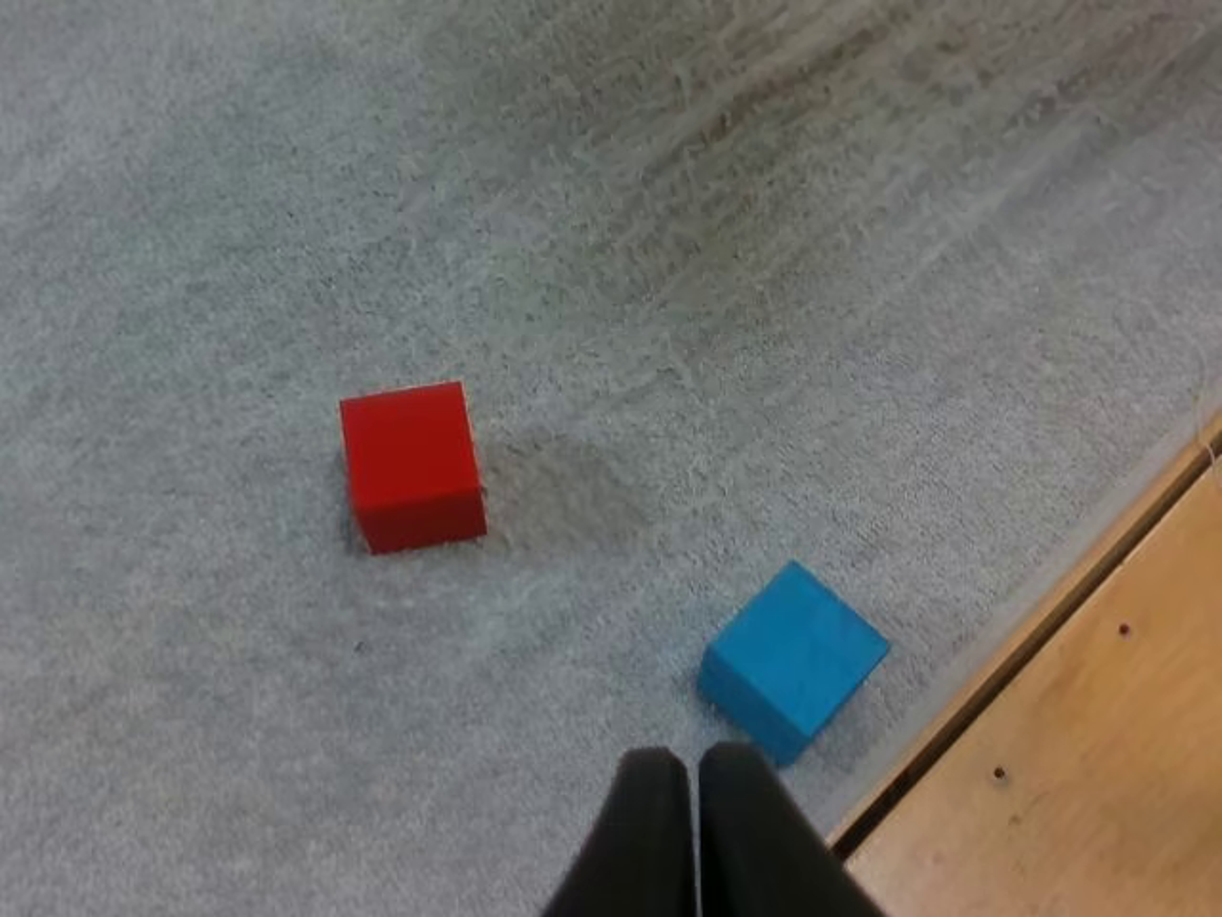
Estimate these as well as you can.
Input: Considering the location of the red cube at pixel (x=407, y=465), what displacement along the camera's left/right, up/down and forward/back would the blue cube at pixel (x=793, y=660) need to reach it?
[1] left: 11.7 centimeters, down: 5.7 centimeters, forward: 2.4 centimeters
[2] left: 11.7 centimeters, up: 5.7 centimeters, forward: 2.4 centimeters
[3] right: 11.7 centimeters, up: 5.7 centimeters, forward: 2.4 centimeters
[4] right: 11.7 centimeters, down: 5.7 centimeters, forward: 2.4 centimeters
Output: [2]
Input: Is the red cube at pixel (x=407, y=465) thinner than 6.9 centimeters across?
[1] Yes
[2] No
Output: [1]
